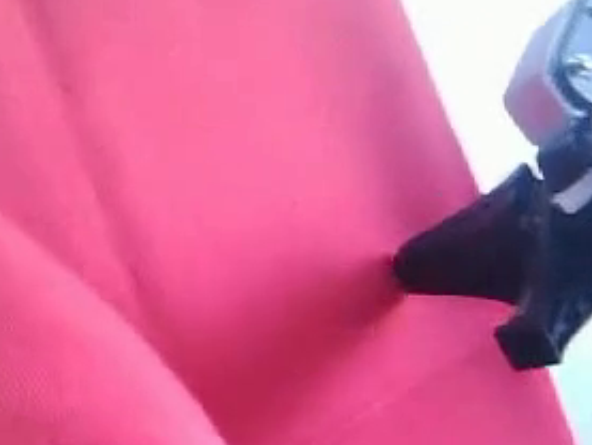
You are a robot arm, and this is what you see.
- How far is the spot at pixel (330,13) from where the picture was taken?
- 51.5 cm.
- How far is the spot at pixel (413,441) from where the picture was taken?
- 47.1 cm.
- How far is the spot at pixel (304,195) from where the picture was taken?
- 46.6 cm.
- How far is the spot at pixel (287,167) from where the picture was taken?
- 46.3 cm.
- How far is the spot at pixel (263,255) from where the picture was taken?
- 43.7 cm.
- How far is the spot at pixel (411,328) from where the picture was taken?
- 48.8 cm.
